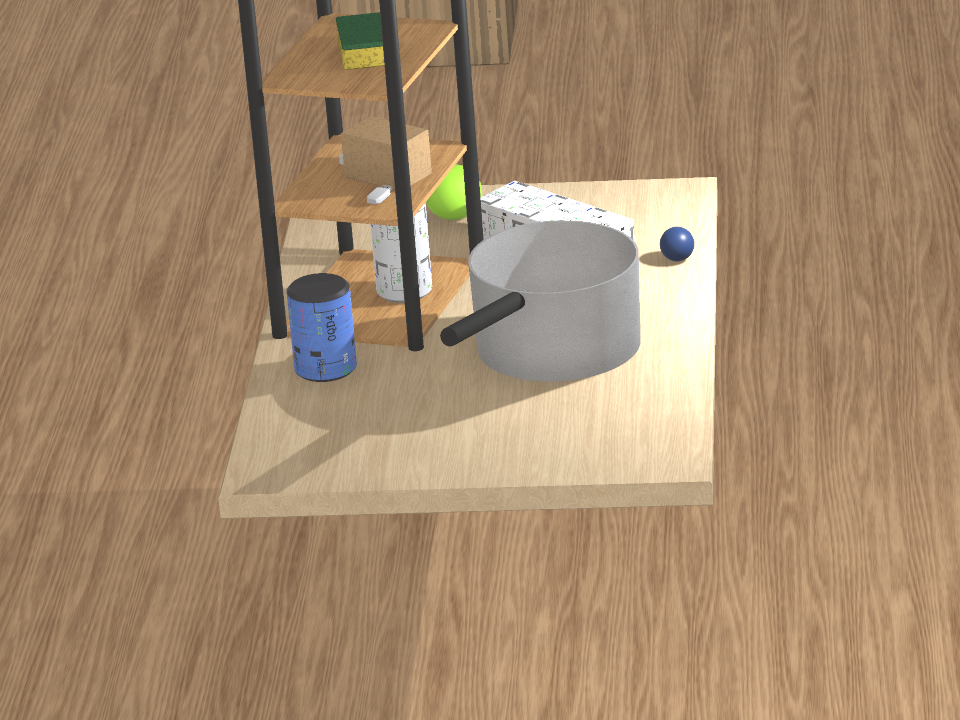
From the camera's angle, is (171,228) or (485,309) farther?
(171,228)

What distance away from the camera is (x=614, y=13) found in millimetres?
7544

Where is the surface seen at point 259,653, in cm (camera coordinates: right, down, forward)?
(-31.7, 42.2, 542.6)

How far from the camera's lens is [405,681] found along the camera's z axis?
5331 mm

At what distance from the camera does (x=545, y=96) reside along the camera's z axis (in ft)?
23.581

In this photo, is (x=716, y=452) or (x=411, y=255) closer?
(x=411, y=255)

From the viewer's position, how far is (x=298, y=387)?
4413 mm

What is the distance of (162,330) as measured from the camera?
251.65 inches

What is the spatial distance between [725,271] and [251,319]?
81.3 centimetres

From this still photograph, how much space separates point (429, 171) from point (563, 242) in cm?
18.2

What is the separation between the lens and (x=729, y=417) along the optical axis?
597.5 centimetres

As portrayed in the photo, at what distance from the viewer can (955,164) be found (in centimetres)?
678.2

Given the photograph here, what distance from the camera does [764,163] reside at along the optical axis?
6.842 meters

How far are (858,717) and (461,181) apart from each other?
3.229 feet

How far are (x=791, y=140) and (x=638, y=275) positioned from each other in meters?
2.561

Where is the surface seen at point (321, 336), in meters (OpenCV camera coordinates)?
(-0.184, -0.027, 4.390)

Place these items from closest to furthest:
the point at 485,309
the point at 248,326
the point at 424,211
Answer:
1. the point at 485,309
2. the point at 424,211
3. the point at 248,326
